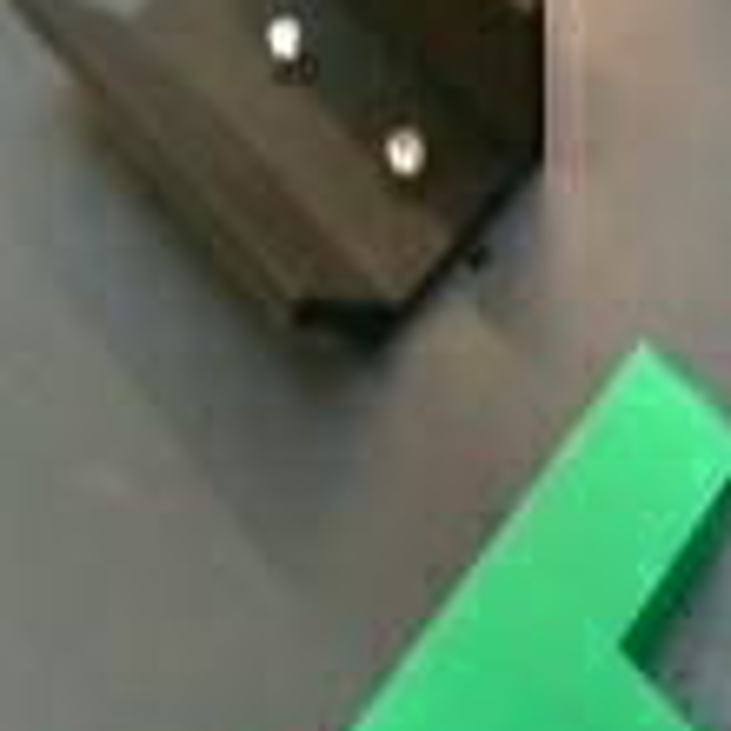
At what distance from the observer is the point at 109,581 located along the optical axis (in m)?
0.26

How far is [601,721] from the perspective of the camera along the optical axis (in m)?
0.20

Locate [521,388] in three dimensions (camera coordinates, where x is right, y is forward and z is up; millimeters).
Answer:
(40, 261, -4)

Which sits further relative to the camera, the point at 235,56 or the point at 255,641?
the point at 235,56

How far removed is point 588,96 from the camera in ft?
0.97

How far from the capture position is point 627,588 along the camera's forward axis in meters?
0.20

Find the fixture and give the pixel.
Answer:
(322, 116)

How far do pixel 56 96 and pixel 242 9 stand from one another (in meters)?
0.06

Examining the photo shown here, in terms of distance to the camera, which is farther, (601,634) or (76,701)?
(76,701)

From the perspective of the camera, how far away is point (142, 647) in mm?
249

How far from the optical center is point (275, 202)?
0.899ft

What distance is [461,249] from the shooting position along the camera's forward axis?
0.28 meters

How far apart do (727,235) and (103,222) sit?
0.17 metres

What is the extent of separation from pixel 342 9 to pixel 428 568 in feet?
0.45

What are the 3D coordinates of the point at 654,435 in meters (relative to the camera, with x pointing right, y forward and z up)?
(0.062, 0.217, -0.011)

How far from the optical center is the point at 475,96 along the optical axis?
287 mm

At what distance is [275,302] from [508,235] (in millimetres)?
74

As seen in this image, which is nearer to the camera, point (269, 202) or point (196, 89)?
point (269, 202)
